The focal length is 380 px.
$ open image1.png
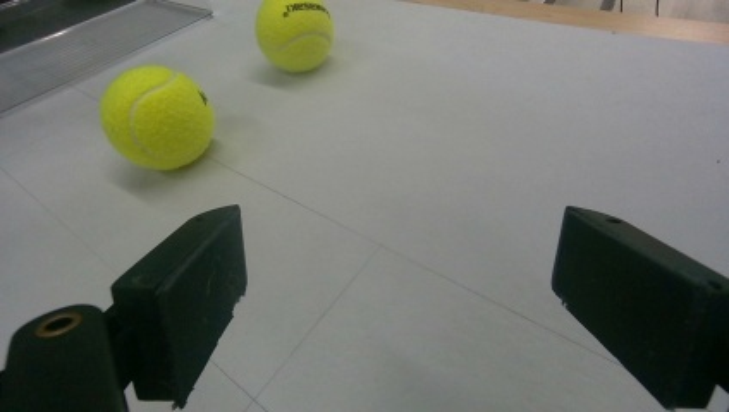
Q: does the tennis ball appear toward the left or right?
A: Left
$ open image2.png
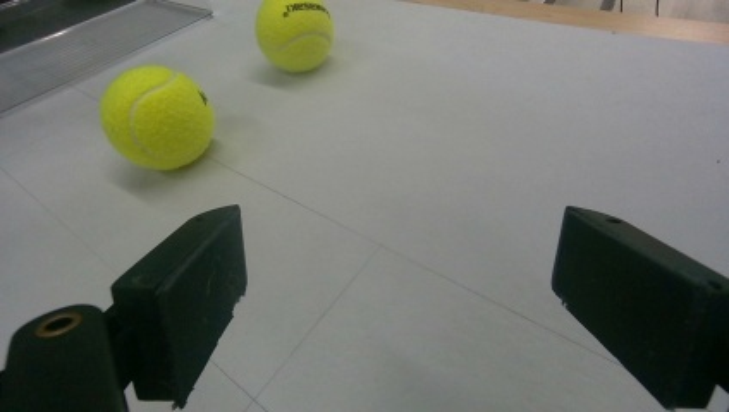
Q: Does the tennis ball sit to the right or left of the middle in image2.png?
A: Left
